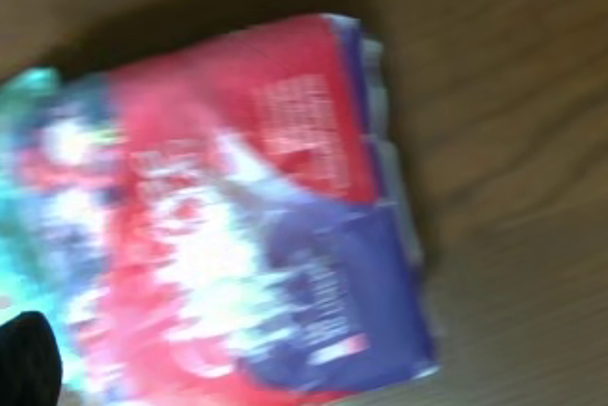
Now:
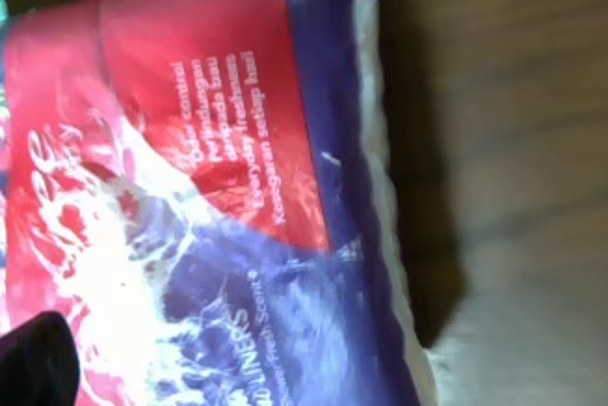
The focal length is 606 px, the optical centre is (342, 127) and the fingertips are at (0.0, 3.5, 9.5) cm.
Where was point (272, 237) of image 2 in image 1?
[336, 199]
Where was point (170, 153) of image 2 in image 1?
[256, 150]
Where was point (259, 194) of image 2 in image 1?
[325, 169]
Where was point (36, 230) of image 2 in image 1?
[138, 230]
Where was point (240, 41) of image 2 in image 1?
[303, 67]
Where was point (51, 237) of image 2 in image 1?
[153, 233]
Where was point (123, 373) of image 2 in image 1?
[224, 329]
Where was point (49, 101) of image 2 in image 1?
[155, 126]
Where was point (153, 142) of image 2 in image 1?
[244, 144]
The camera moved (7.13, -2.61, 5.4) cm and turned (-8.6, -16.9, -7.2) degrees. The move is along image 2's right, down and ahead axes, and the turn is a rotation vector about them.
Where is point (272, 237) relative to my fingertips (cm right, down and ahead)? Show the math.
In image 1: (336, 199)
Lens distortion: small
Without the rotation = (336, 199) rotated by (8.6, 16.9, 7.2) degrees = (515, 119)
Parallax in x = 515 - 272 = 243 px
Pixels from centre = 515 - 342 = 173 px
Depth = (focal length × move right - pixels from centre × move ahead) / parallax = (606 × 7.13 - 173 × 5.4) / 243 = (4320.78 - 934.2) / 243 = 3386.58 / 243 = 13.9 cm
Right of the camera = (x - centre x) × depth / focal length = (272 - 342) × 13.9 / 606 = -1.6 cm
Down from the camera = (y - centre y) × depth / focal length = (237 - 127) × 13.9 / 606 = 2.5 cm
From the fingertips = (right, down, depth) - fingertips = (-1.6, 2.5, 13.9) - (0.0, 3.5, 9.5) = (-1.6, -1.0, 4.4) cm
Would closing now pinch that exact spot? no
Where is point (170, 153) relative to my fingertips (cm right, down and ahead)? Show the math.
In image 1: (256, 150)
Lens distortion: small
Without the rotation = (256, 150) rotated by (8.6, 16.9, 7.2) degrees = (440, 59)
Parallax in x = 440 - 170 = 270 px
Pixels from centre = 440 - 342 = 98 px
Depth = (focal length × move right - pixels from centre × move ahead) / parallax = (606 × 7.13 - 98 × 5.4) / 270 = (4320.78 - 529.2) / 270 = 3791.58 / 270 = 14.0 cm
Right of the camera = (x - centre x) × depth / focal length = (170 - 342) × 14.0 / 606 = -4.0 cm
Down from the camera = (y - centre y) × depth / focal length = (153 - 127) × 14.0 / 606 = 0.6 cm
From the fingertips = (right, down, depth) - fingertips = (-4.0, 0.6, 14.0) - (0.0, 3.5, 9.5) = (-4.0, -2.9, 4.5) cm
Would closing now pinch that exact spot? no
